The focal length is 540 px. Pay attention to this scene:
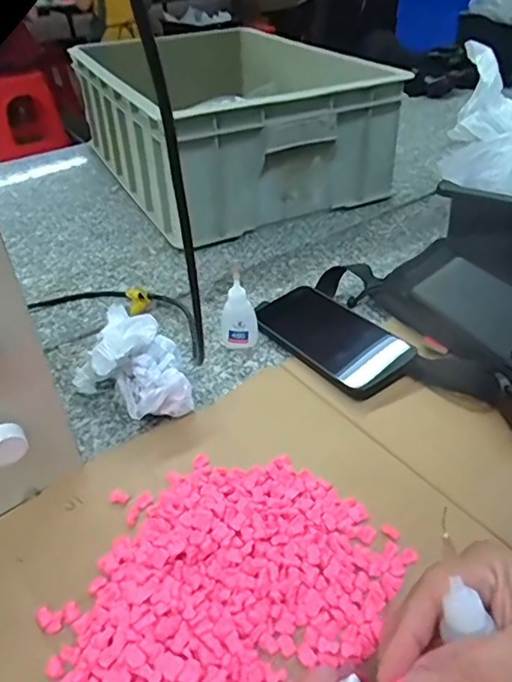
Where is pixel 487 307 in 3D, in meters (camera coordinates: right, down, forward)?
(0.222, -0.032, 0.516)

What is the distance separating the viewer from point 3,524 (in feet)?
1.252

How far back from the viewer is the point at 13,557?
1.190 ft

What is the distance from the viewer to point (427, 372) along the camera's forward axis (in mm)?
493

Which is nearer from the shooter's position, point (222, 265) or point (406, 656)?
point (406, 656)

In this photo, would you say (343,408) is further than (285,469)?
Yes

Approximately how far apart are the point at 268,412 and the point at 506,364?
0.212 m

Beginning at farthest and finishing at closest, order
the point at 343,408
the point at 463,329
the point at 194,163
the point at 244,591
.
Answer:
the point at 194,163 > the point at 463,329 > the point at 343,408 > the point at 244,591

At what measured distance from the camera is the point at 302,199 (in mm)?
730

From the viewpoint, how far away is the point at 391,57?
1304 mm

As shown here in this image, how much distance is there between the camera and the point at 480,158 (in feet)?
1.954

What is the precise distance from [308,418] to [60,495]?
20.3cm

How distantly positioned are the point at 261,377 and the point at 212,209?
280 mm

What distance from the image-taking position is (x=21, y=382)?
1.135 feet

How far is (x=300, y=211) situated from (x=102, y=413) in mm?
413

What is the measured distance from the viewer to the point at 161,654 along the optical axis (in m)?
0.286

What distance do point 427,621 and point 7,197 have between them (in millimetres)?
875

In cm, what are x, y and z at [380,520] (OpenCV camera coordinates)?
(8.5, 12.3, 36.8)

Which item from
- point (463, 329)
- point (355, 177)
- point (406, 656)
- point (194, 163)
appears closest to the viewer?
point (406, 656)

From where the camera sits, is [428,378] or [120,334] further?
[428,378]

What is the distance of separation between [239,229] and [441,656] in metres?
0.575

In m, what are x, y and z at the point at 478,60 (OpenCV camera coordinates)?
(0.316, -0.399, 0.764)

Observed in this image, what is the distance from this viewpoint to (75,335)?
563 millimetres
